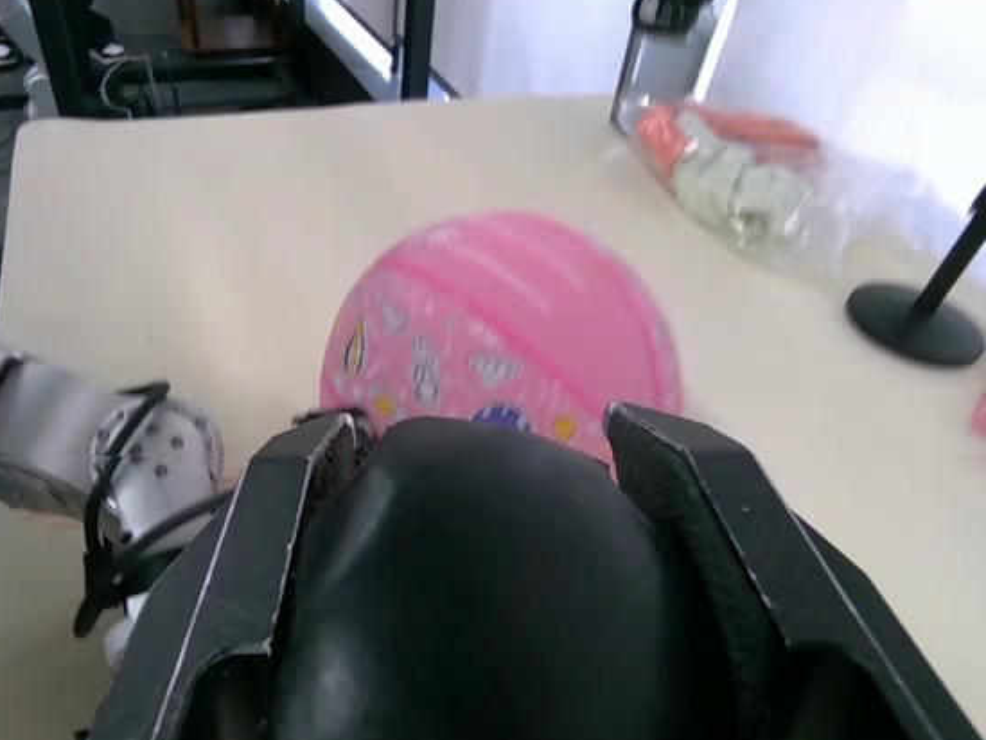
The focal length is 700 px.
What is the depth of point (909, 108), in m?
0.715
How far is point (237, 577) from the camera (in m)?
0.063
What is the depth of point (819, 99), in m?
0.806
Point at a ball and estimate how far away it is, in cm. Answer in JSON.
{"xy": [501, 320], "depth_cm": 28.0}
